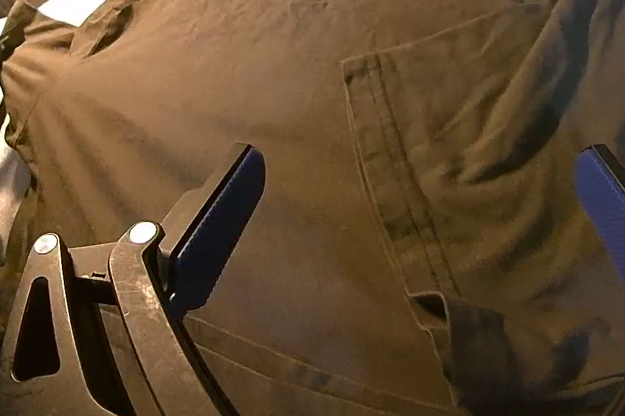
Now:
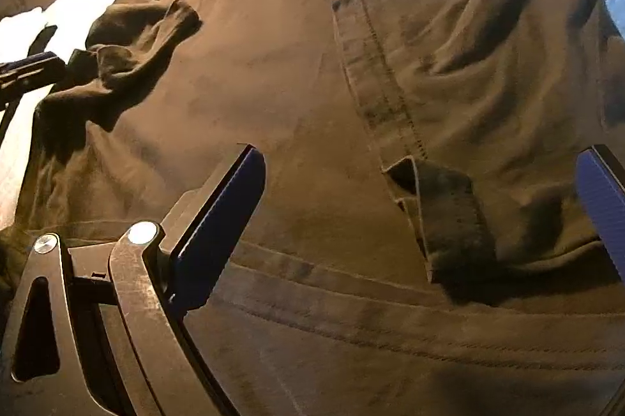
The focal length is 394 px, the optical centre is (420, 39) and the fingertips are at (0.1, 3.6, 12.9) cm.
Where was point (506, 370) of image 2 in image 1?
out of view
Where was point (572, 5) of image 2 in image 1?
[621, 116]
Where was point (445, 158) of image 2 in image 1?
[476, 289]
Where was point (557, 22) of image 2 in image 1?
[602, 132]
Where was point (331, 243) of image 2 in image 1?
[349, 355]
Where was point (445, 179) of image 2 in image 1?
[478, 320]
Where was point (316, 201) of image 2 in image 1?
[334, 312]
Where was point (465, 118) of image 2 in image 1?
[497, 242]
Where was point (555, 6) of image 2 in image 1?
[601, 112]
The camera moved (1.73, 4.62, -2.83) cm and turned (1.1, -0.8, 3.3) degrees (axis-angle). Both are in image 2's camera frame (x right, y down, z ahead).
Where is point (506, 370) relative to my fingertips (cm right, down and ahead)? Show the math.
Match in image 1: out of view, so can't triangulate
Depth by eye: about 8.8 cm
Right of the camera: about 2.7 cm
Down from the camera: about 10.4 cm
From the fingertips = (right, down, depth) - fingertips = (2.7, 10.4, 8.8) - (0.1, 3.6, 12.9) = (2.6, 6.8, -4.1) cm
If I closed now, would that point be between the fingertips? no
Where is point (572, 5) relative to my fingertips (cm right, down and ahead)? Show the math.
Match in image 1: (621, 116)
Lens distortion: too large to triangulate
Depth by eye: about 17.5 cm
Right of the camera: about 7.1 cm
Down from the camera: about -1.6 cm
From the fingertips = (right, down, depth) - fingertips = (7.1, -1.6, 17.5) - (0.1, 3.6, 12.9) = (7.0, -5.2, 4.6) cm
If I closed now, would that point be between the fingertips? no
